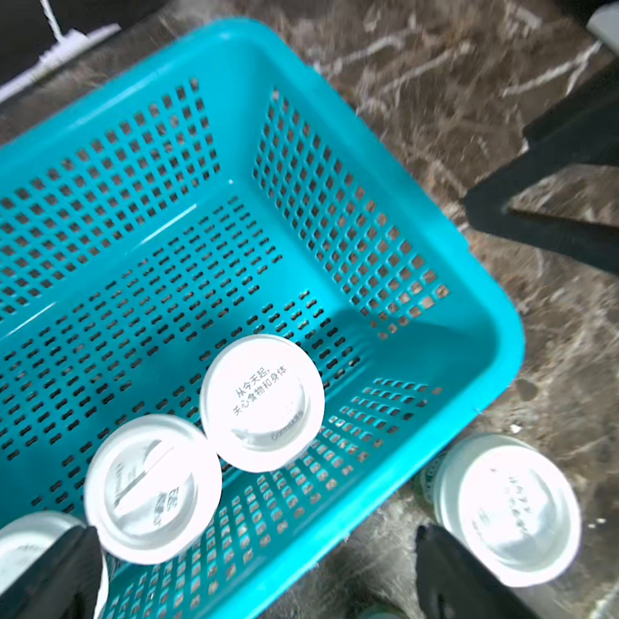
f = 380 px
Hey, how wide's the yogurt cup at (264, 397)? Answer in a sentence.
I'd say 7.0 cm.
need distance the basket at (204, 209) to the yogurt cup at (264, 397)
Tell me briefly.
~17.7 cm
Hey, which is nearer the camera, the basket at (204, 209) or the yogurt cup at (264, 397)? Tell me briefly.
Going with the yogurt cup.
